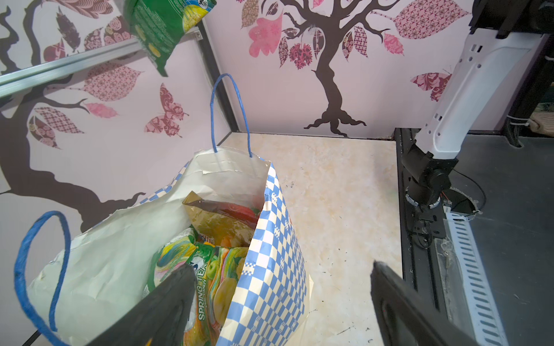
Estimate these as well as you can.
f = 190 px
the green packet at x=160, y=20 in-plane TCP correction ... left 14.9 cm and up 13.0 cm
